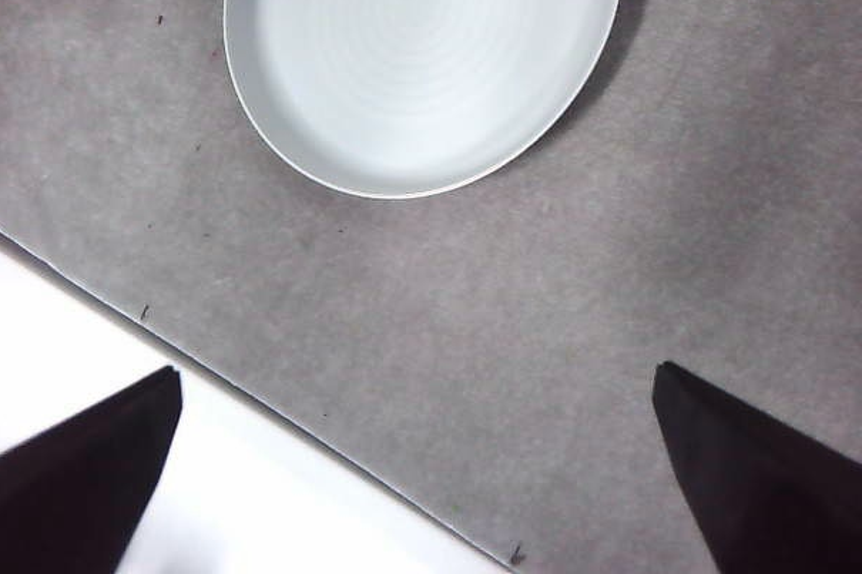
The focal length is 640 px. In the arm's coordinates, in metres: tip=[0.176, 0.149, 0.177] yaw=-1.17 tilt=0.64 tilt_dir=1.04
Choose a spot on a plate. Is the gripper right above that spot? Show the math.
Plate: at (421, 32)
Where the gripper would land: (569, 350)
Gap right in the image ≈ -0.062 m
Gap up in the image ≈ 0.143 m
Image right, in the arm's axes = (cos(yaw), sin(yaw)) = (cos(-1.17), sin(-1.17)) = (0.390, -0.921)
Image up, in the arm's axes = (-sin(yaw), cos(yaw)) = (0.921, 0.390)
Move = gap right × image right + gap up × image up = -0.062 × (0.390, -0.921) + 0.143 × (0.921, 0.390) = (0.108, 0.113) m
Target = tip + move = (0.176, 0.149) + (0.108, 0.113) = (0.284, 0.262) m
Length of the move = √(0.108² + 0.113²) = 0.156 m
Lined up (within 0.02 m)? 0.156 ≥ 0.02, so no
